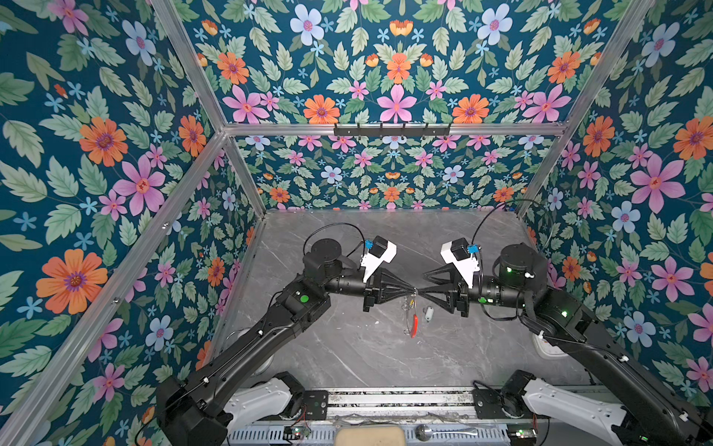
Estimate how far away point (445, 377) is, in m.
0.81
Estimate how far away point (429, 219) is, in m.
1.22
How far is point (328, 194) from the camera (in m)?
1.20
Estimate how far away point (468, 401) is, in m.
0.77
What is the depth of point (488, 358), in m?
0.84
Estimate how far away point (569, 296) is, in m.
0.46
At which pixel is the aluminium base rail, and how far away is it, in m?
(426, 405), 0.764 m
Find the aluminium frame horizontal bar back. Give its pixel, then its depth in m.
(553, 130), 0.953 m
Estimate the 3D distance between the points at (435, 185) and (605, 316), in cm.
72.8
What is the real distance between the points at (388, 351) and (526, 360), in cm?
42.5
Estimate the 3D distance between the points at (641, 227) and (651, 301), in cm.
18.9
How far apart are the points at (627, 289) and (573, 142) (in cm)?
51.4
